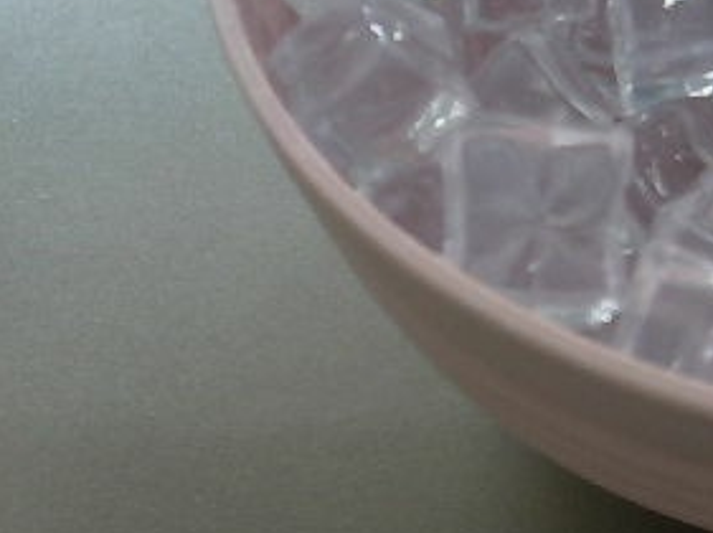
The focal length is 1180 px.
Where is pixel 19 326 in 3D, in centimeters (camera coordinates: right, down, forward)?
(-7.3, 1.3, 25.7)

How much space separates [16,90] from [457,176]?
18.3 cm

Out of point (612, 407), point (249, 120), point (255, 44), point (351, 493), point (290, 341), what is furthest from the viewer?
point (249, 120)

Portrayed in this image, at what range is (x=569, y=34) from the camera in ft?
0.664

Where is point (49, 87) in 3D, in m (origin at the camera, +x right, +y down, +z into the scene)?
(-0.077, -0.044, 0.301)

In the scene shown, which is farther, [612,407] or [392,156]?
[392,156]

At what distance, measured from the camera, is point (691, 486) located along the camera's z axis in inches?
5.47

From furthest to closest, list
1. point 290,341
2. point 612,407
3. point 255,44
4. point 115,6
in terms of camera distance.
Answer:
point 115,6
point 290,341
point 255,44
point 612,407

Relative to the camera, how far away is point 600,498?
21.7cm

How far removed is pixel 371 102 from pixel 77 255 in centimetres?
11.8

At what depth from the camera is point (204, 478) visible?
23.0cm

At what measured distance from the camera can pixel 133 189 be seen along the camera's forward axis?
27.8 centimetres

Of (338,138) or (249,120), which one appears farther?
(249,120)

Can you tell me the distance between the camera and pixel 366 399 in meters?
0.236

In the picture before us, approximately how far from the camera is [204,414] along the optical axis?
0.783ft

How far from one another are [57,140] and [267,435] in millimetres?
101

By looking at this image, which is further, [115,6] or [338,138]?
[115,6]

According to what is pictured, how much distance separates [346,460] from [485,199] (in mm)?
92

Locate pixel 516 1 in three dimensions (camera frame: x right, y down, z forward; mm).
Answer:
(27, -45, 204)

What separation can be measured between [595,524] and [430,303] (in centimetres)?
9.5

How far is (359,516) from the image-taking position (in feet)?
0.725

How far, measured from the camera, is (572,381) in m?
0.128

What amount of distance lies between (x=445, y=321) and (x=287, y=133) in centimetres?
3.0
